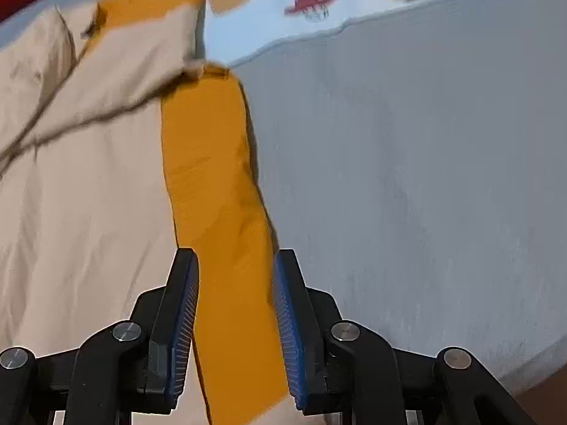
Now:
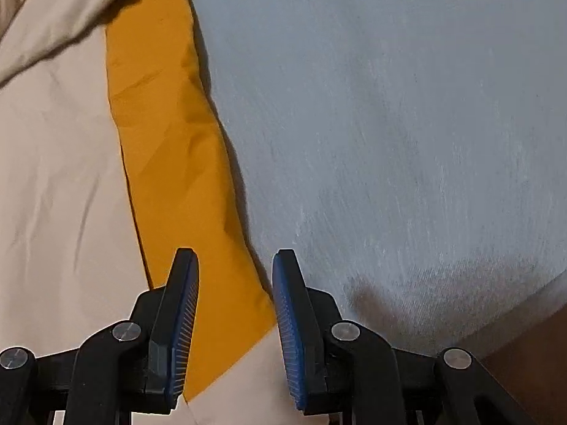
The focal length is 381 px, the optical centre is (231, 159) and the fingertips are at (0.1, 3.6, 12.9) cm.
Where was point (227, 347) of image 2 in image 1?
[259, 397]
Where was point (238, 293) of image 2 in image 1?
[272, 352]
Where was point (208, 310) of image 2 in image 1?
[245, 366]
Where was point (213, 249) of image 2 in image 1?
[254, 316]
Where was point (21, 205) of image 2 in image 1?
[70, 257]
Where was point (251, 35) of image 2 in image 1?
[296, 132]
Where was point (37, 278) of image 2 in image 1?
[81, 323]
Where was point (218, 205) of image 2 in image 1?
[262, 281]
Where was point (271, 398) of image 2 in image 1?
out of view
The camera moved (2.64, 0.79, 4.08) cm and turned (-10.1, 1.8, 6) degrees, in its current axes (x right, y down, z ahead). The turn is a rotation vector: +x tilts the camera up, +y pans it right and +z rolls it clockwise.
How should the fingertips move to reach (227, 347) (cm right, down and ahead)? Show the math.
Match in image 1: (259, 397)
Lens distortion: too large to triangulate
Estimated depth ≈ 19.5 cm
Right of the camera ≈ -0.2 cm
Down from the camera ≈ 10.5 cm
From the fingertips = (right, down, depth) − fingertips = (-0.2, 10.5, 19.5) − (0.1, 3.6, 12.9) = (-0.3, 6.9, 6.6) cm
Between the fingers? no
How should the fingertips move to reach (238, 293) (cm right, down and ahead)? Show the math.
Match in image 1: (272, 352)
Lens distortion: too large to triangulate
Estimated depth ≈ 20.4 cm
Right of the camera ≈ 0.4 cm
Down from the camera ≈ 7.5 cm
From the fingertips = (right, down, depth) − fingertips = (0.4, 7.5, 20.4) − (0.1, 3.6, 12.9) = (0.3, 3.9, 7.5) cm
Between the fingers? no
